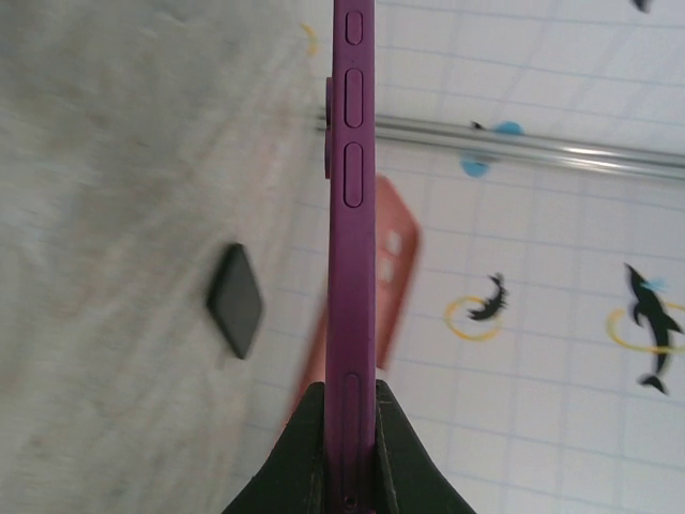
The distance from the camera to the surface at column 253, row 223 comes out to 46 centimetres.
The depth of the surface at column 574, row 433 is 59 centimetres.
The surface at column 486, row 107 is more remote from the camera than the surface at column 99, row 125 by 42 centimetres.
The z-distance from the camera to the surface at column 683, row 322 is 62 centimetres.
